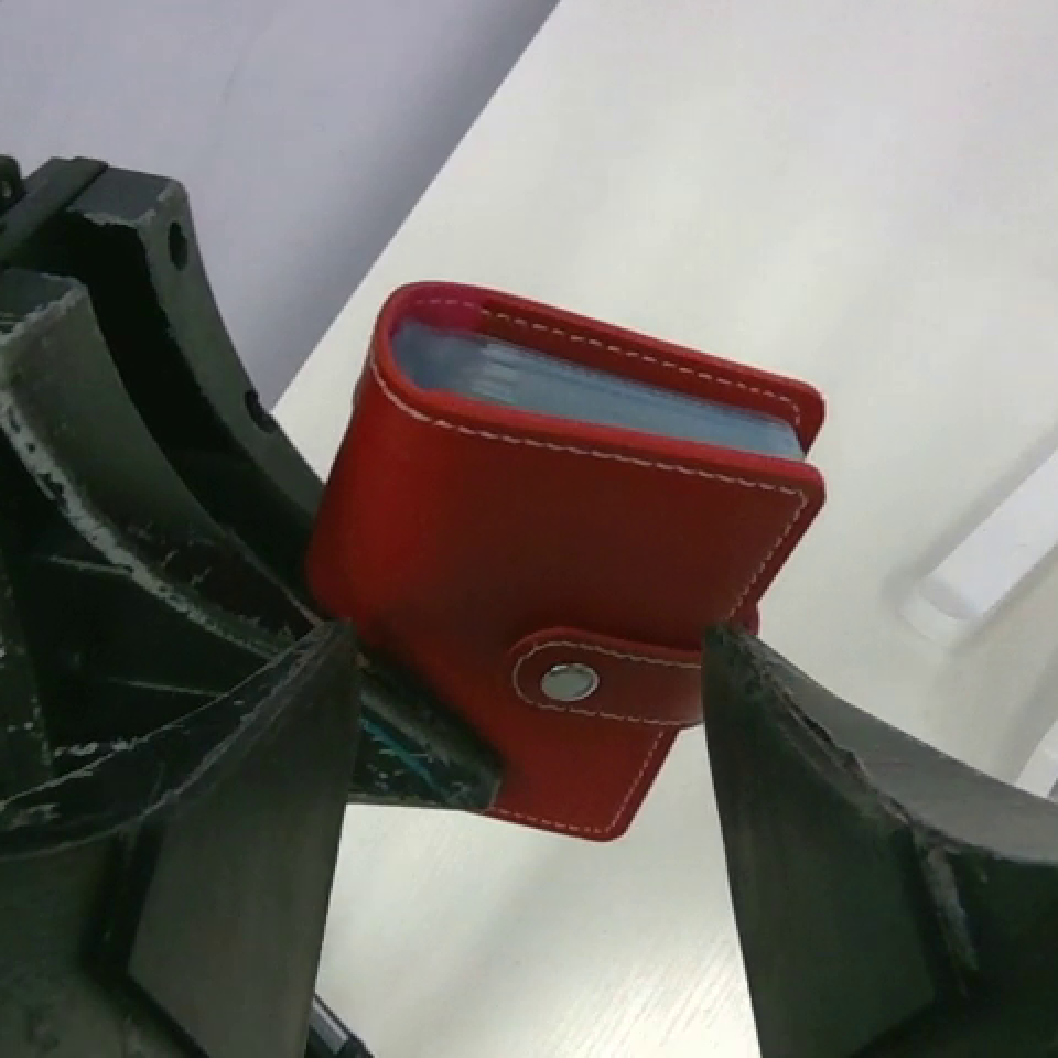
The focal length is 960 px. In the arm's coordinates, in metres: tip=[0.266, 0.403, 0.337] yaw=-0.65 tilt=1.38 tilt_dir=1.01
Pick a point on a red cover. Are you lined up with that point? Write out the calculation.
Red cover: at (538, 541)
Going straight down, the gripper lands at: (547, 654)
Offset right in the picture ~ 0.007 m
Offset up in the picture ~ 0.011 m
Picture right, in the arm's axes = (cos(yaw), sin(yaw)) = (cos(-0.65), sin(-0.65)) = (0.796, -0.605)
Picture up, in the arm's axes = (-sin(yaw), cos(yaw)) = (0.605, 0.796)
Move = offset right * picture right + offset up * picture up = 0.007 * (0.796, -0.605) + 0.011 * (0.605, 0.796) = (0.012, 0.005) m
Target = tip + move = (0.266, 0.403) + (0.012, 0.005) = (0.278, 0.408) m
Distance to move = sqrt(0.012**2 + 0.005**2) = 0.013 m
Lined up (within 0.02 m)? 0.013 < 0.02, so yes
